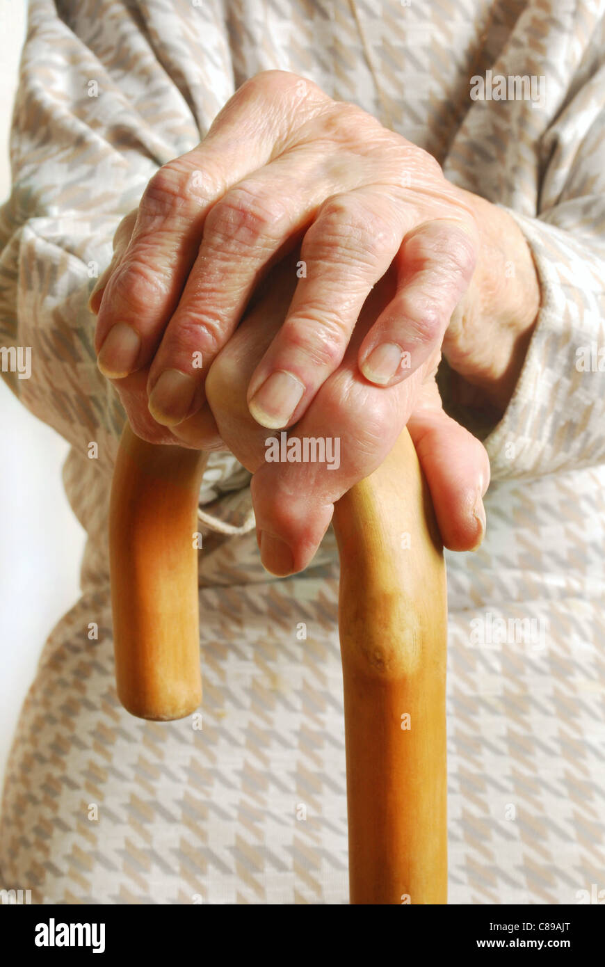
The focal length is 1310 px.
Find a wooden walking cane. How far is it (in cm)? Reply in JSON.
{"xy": [368, 649], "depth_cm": 33.9}
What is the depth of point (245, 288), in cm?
34.9
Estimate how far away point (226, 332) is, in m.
0.34
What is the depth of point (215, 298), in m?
0.34
